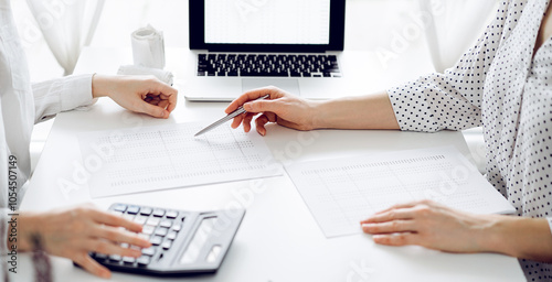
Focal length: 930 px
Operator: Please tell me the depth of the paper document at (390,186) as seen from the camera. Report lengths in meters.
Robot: Looking through the camera, the paper document at (390,186) is about 1.34 meters away.
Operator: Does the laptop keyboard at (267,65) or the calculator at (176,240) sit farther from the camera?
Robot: Between the laptop keyboard at (267,65) and the calculator at (176,240), the one lying at greater depth is the laptop keyboard.
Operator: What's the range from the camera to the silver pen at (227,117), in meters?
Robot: The distance between the lens and the silver pen at (227,117) is 1.47 meters.
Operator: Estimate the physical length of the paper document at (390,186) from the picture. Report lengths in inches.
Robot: The longest visible dimension of the paper document at (390,186) is 11 inches.
